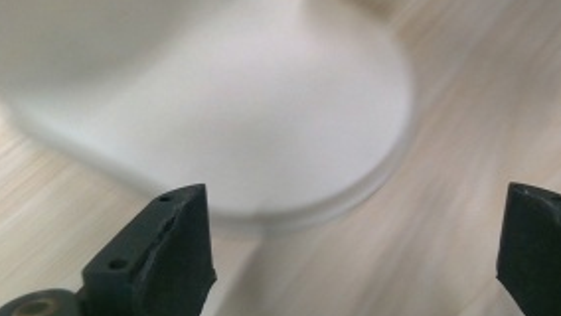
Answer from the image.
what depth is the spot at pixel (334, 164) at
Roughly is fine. roughly 13 cm
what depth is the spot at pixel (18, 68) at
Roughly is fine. roughly 15 cm
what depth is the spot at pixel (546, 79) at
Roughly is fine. roughly 15 cm
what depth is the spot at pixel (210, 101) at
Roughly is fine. roughly 15 cm
